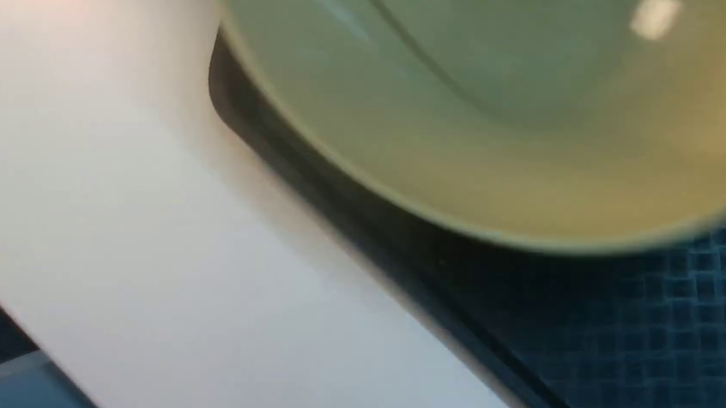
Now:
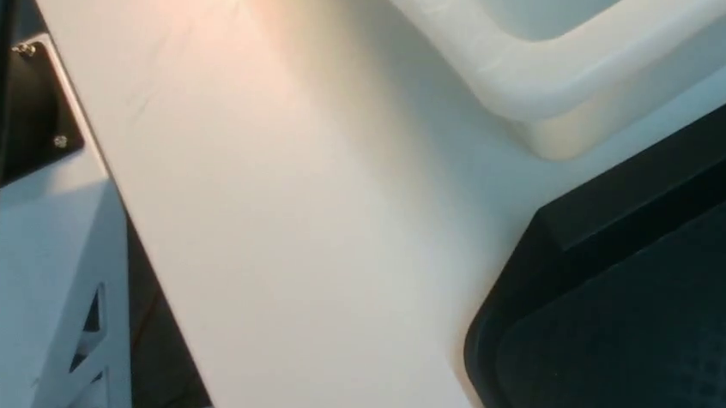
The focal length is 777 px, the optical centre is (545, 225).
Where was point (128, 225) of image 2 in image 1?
out of view
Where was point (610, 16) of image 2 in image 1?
out of view
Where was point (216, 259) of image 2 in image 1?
out of view
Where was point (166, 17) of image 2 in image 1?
out of view
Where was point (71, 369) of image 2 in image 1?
out of view
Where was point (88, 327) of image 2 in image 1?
out of view
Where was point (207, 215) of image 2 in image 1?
out of view
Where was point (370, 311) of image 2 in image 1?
[91, 93]
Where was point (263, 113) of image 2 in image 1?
out of view
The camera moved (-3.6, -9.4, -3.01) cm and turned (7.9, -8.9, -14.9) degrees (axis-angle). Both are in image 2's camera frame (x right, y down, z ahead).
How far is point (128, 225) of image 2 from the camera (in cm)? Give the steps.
In image 1: out of view, so can't triangulate
Depth by eye ≈ 47.3 cm
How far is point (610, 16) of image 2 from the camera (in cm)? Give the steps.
In image 1: out of view, so can't triangulate
Depth by eye ≈ 28.5 cm
